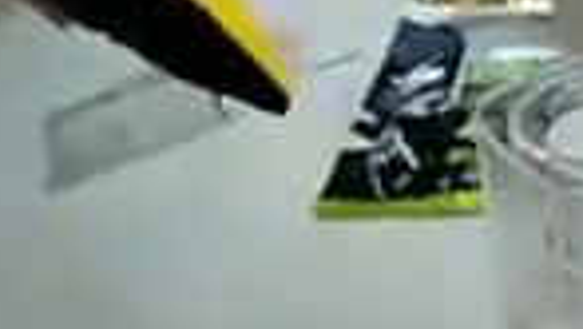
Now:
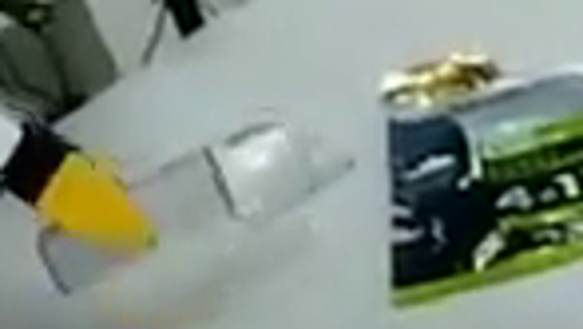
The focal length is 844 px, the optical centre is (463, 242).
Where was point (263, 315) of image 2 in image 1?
[200, 193]
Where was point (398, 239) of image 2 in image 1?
[351, 146]
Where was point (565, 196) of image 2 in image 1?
hidden
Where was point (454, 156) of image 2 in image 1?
[443, 71]
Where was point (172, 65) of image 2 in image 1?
out of view
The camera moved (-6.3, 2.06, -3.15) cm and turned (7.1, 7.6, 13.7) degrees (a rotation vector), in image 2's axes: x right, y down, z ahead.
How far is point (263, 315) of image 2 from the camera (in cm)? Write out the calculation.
Same point in image 1: (200, 193)
Lens distortion: too large to triangulate
Depth ≈ 34.5 cm
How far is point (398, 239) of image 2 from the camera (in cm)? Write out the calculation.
Same point in image 1: (351, 146)
Lens distortion: small
With the camera's turn undone = (351, 146) rotated by (-7.1, -7.6, -13.7) degrees = (228, 292)
Shift in x = 228 - 398 = -170 px
Pixels from centre = 228 - 463 = -235 px
Depth = (focal length × move right - pixels from centre × move ahead) / shift = (844 × (-6.3) - (-235) × (-3.15)) / (-170) = (-5317.2 - 740.25) / (-170) = -6057.45 / (-170) = 35.6 cm
